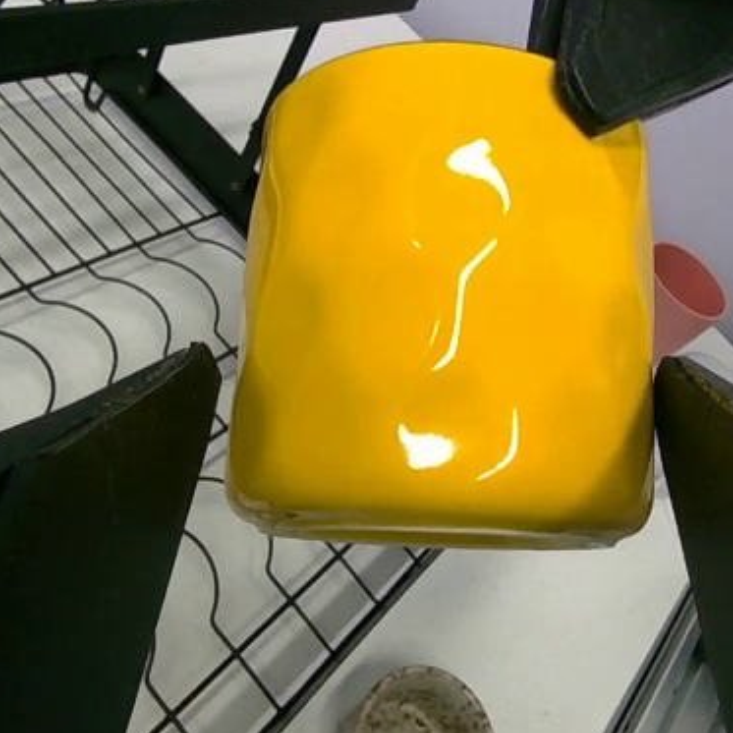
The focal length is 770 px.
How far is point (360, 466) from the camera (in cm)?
11.8
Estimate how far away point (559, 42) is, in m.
0.154
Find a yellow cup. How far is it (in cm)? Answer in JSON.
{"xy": [451, 283], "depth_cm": 12.5}
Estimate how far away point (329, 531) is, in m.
0.134
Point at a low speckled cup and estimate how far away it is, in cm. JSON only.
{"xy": [419, 704], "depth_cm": 38.6}
